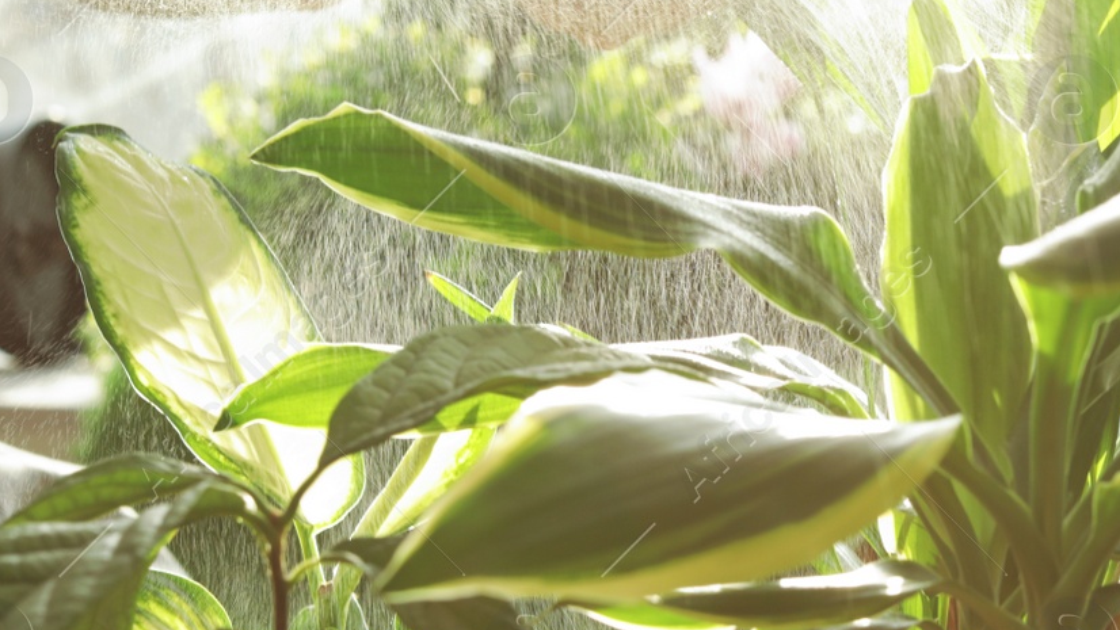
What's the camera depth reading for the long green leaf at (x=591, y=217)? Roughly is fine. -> 54 cm
